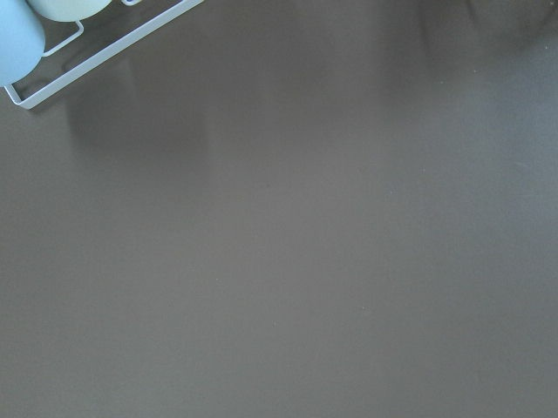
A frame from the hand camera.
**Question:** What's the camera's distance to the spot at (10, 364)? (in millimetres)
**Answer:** Roughly 352 millimetres

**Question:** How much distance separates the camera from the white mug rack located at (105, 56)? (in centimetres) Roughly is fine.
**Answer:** Roughly 35 centimetres

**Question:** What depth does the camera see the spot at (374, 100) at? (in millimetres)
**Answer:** Roughly 355 millimetres

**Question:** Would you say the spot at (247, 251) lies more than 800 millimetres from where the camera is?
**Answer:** No

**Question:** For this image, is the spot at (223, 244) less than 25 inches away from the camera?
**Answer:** Yes

